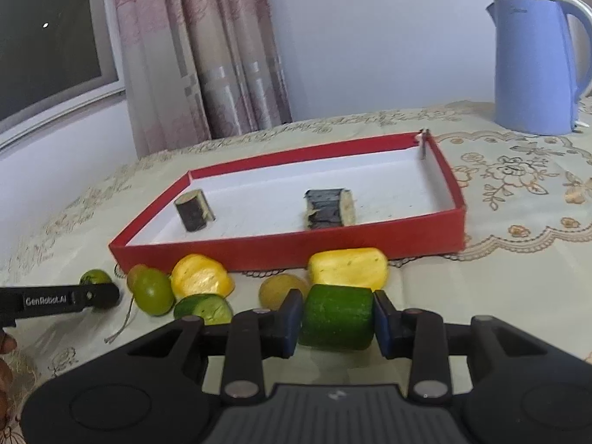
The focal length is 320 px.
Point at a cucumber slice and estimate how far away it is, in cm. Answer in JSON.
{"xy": [338, 322], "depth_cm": 12.5}
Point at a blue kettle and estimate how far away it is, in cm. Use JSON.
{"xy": [540, 91], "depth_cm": 39.7}
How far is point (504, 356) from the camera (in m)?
0.064
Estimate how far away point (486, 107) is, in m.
0.586
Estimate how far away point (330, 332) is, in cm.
12.6
